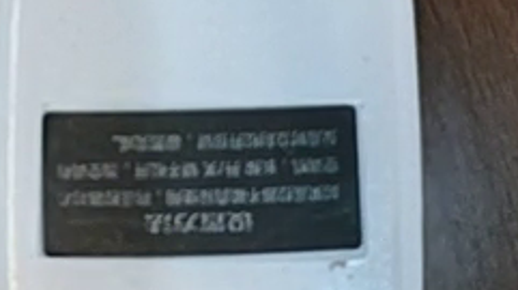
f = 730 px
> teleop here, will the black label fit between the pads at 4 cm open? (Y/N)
Y
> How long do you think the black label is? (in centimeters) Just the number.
3.6
